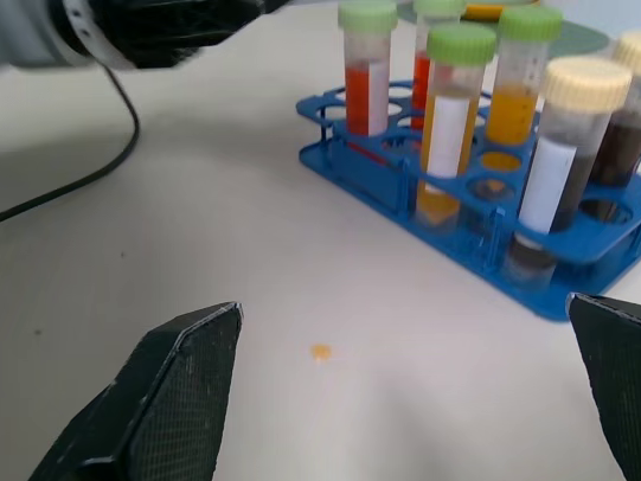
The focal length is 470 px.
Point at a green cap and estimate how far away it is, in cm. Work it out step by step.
Pixel: (455, 44)
Opposite edges: (427, 44), (495, 44)
Apparent size = 495 - 427 = 68 px
Real size ≈ 3.3 cm
Depth = focal length * real size / apparent size = 470 * 3.3 / 68 = 22.8 cm
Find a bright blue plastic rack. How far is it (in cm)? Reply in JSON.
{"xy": [376, 168], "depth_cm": 30.1}
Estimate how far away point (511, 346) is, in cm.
23.7
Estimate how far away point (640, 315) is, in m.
0.08
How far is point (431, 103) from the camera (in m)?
0.24
